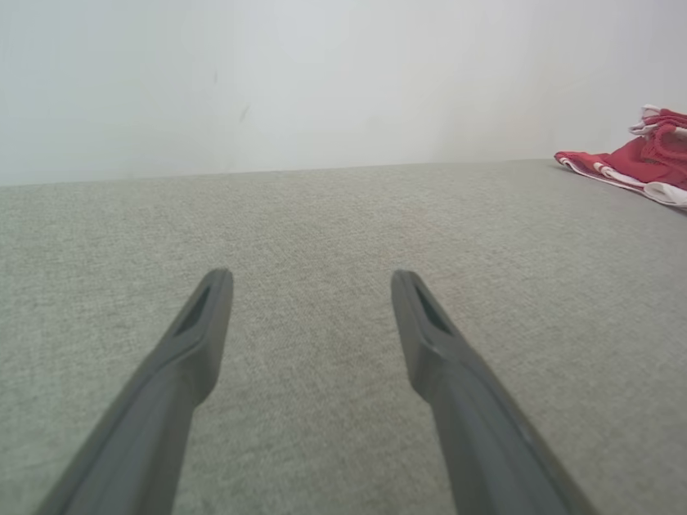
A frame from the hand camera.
Operator: depth from camera for point (x=139, y=199)
Give it in inches.
Robot: 8.3 inches
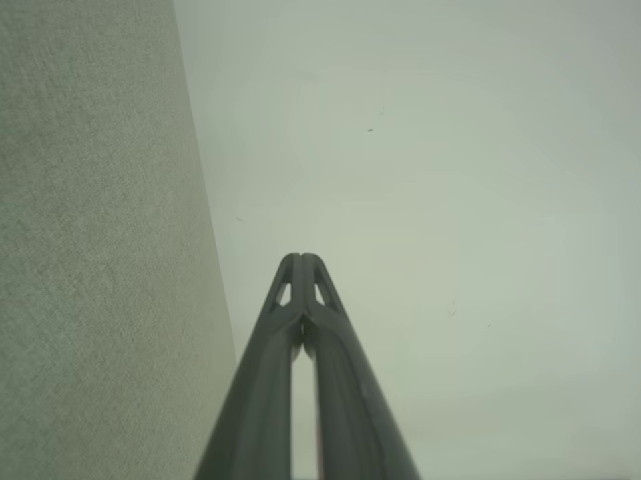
Operator: depth from camera for point (x=70, y=403)
Give it in inches.
Robot: 6.2 inches
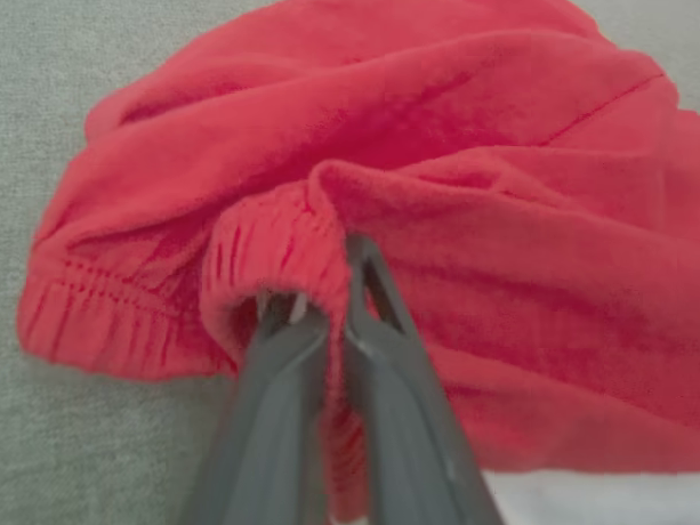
Operator: depth from camera for point (x=6, y=454)
Give it in inches.
Robot: 4.3 inches
